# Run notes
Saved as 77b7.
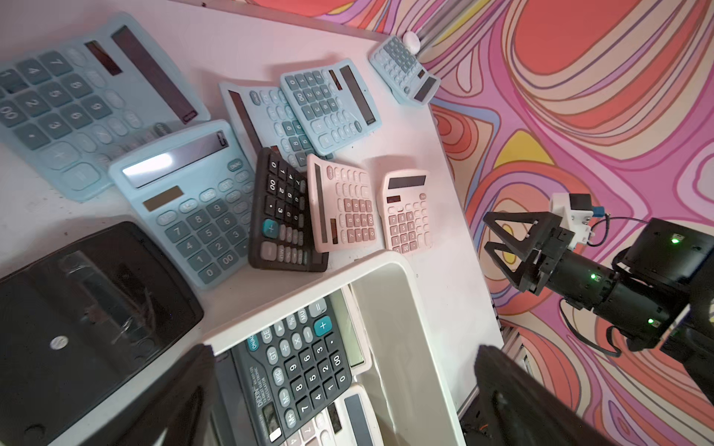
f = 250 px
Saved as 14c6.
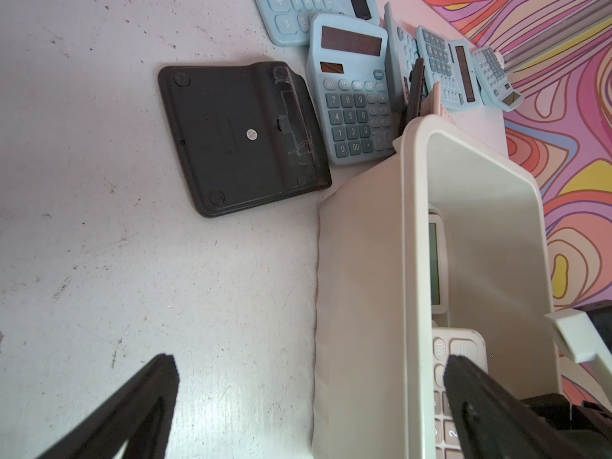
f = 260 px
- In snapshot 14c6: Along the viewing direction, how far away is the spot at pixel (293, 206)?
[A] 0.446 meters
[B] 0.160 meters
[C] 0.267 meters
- C
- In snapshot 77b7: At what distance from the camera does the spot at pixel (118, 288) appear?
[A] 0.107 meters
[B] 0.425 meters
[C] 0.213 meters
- C
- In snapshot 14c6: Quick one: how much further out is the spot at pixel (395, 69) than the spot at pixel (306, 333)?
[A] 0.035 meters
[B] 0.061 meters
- B
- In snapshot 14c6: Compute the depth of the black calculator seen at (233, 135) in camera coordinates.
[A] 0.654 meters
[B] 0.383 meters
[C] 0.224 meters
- C
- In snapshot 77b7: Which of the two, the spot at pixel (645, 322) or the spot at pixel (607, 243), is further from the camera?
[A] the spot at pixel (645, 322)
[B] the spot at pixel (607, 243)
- B
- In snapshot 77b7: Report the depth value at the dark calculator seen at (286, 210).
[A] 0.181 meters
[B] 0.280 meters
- B
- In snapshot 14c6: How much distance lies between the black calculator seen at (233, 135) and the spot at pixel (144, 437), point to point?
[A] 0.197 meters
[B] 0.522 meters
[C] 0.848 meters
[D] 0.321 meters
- A
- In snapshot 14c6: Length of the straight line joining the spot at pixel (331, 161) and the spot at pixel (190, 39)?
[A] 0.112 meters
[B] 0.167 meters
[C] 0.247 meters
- B
